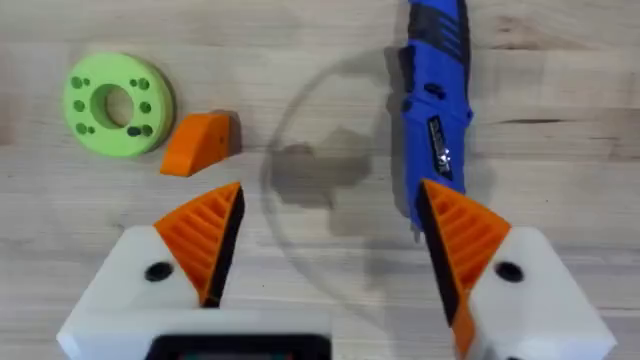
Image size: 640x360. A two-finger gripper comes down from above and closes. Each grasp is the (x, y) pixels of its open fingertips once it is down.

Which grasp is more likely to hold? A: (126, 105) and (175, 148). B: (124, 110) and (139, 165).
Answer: B

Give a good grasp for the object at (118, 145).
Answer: [[116, 43], [123, 103]]

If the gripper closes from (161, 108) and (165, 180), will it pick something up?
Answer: No

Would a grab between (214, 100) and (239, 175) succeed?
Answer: No

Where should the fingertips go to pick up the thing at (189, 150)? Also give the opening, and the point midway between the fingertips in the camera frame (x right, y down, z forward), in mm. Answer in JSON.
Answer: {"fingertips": [[181, 108], [204, 184]], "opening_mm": 58, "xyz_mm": [-98, -20, 273]}

